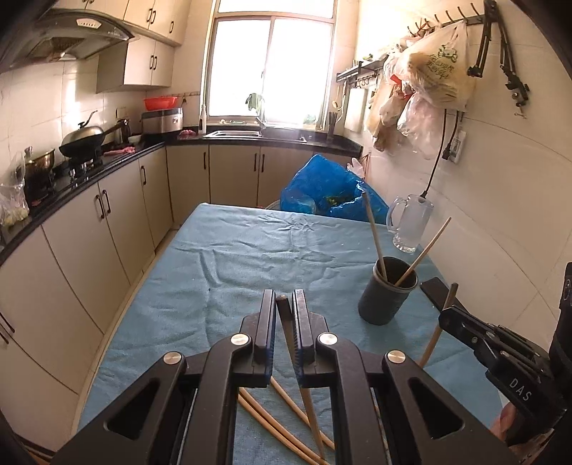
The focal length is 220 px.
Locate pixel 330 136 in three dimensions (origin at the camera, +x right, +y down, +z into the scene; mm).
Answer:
(410, -911, 1770)

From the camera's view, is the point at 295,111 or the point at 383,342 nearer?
the point at 383,342

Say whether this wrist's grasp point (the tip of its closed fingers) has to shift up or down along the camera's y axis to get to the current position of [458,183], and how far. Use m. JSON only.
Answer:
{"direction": "up", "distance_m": 0.216}

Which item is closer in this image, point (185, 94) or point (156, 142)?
point (156, 142)

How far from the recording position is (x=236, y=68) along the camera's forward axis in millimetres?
1568

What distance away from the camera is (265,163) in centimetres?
147.1

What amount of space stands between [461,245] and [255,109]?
1702 mm

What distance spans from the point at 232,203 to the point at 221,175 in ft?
0.776

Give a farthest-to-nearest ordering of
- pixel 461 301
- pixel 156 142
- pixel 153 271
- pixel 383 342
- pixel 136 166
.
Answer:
pixel 156 142 > pixel 136 166 > pixel 461 301 > pixel 153 271 > pixel 383 342

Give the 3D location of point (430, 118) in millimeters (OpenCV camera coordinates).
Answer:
(534, -438, 575)

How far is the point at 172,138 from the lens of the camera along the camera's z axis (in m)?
1.374

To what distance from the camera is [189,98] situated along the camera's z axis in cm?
159.9

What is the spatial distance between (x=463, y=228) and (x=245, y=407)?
0.719 meters

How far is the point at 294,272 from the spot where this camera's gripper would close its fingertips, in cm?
31.9

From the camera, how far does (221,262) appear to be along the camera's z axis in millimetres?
442

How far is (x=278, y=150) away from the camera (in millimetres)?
1421

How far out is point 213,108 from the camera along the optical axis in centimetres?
178.6

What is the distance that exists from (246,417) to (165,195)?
1676 millimetres

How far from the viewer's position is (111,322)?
0.869 metres

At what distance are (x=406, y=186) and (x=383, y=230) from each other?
1.244 ft

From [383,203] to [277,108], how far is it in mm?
1515

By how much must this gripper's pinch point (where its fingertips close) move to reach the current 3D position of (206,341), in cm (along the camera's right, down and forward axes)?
(-11.5, 11.8, 15.8)

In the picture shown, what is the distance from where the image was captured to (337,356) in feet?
0.223

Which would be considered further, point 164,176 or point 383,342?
point 164,176

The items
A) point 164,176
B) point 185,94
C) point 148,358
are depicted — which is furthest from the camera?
point 185,94

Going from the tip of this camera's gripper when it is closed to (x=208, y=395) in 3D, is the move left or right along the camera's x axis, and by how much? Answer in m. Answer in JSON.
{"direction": "left", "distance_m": 0.022}

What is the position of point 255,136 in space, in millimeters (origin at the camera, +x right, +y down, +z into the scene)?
(-217, -785, 1535)
